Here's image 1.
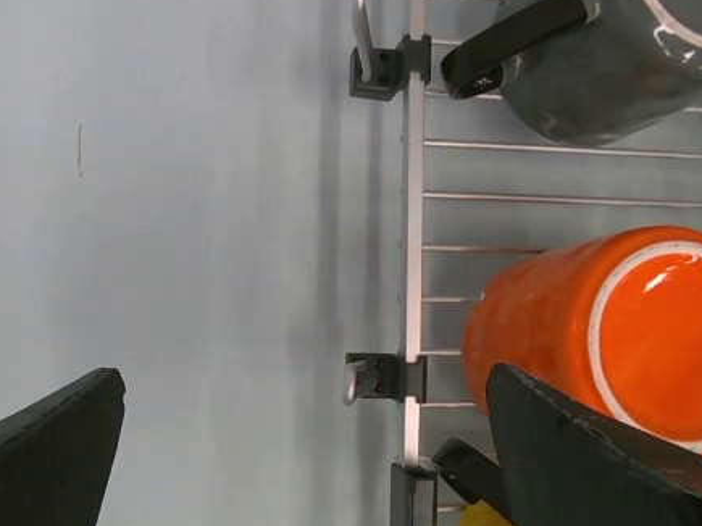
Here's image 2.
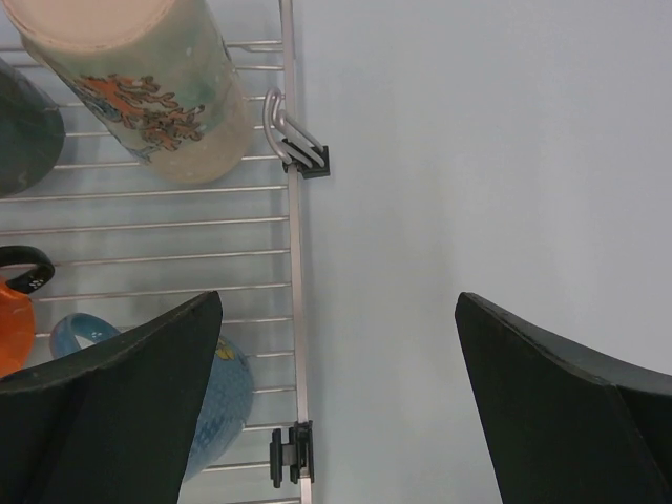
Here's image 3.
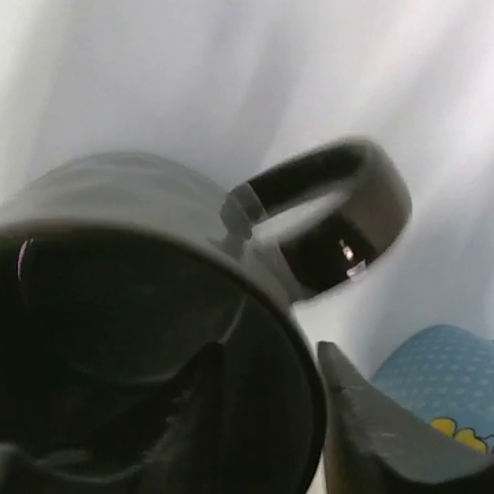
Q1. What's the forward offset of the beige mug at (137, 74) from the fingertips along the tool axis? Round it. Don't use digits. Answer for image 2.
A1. nine centimetres

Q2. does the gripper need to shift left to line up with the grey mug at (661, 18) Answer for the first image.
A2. no

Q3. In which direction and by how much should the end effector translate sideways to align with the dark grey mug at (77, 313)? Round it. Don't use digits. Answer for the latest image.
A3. left six centimetres

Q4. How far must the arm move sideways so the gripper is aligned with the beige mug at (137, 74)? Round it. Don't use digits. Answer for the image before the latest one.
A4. left nine centimetres

